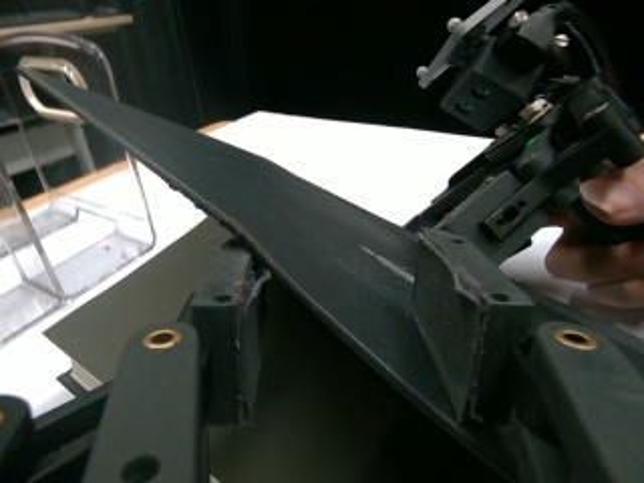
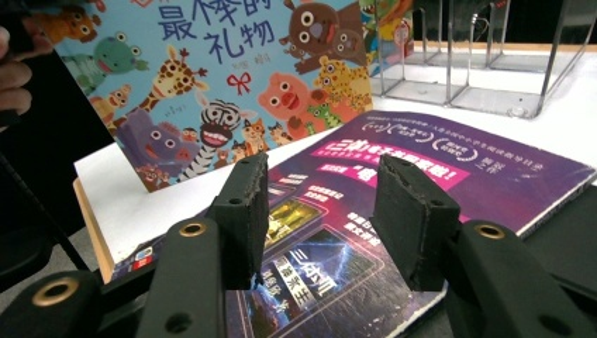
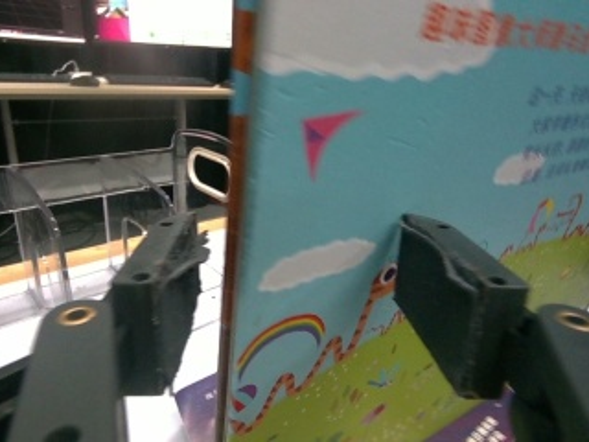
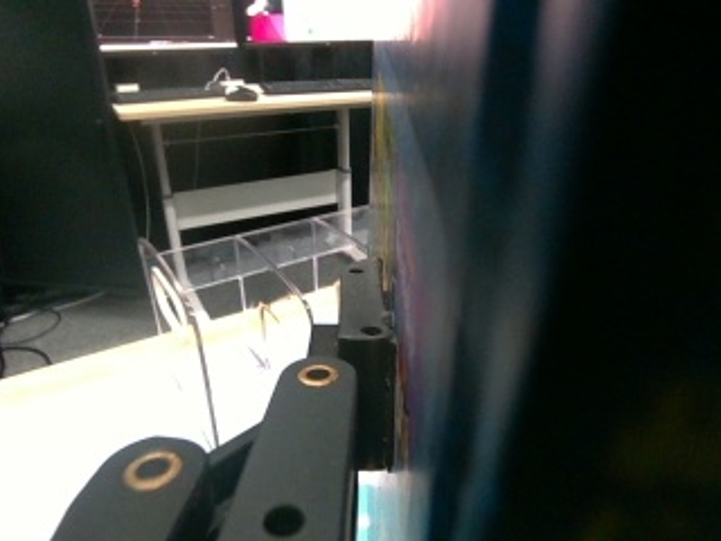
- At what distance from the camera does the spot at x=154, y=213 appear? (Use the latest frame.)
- Somewhere near 186.8 centimeters.
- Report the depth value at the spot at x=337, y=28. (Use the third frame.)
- About 7.9 centimeters.
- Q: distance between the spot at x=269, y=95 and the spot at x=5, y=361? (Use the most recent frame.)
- About 119.5 centimeters.
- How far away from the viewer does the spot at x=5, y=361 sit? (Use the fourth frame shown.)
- 152.2 centimeters, roughly.
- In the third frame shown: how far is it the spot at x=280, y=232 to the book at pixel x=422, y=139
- Roughly 3.7 centimeters in a straight line.
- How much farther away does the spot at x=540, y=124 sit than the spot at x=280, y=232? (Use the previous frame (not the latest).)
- That's about 4.9 centimeters.
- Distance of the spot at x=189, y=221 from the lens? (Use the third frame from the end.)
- Close to 7.3 centimeters.
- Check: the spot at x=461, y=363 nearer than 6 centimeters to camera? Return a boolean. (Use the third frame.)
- false
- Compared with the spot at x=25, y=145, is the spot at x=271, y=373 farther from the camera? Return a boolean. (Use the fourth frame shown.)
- false
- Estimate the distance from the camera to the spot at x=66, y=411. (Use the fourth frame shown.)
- It's 41.2 centimeters away.
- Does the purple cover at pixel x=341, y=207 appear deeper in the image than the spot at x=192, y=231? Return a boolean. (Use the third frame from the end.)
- true
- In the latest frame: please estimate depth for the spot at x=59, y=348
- Depth: 159.5 centimeters.
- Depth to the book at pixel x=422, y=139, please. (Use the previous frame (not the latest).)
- Estimated at 9.0 centimeters.
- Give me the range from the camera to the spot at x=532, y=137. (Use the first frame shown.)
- The depth is 19.5 centimeters.
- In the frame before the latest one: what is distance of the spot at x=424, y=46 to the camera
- Roughly 9.5 centimeters from the viewpoint.
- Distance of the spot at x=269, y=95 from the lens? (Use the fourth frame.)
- I'd estimate 160.0 centimeters.
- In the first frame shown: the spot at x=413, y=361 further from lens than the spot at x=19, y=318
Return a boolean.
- false
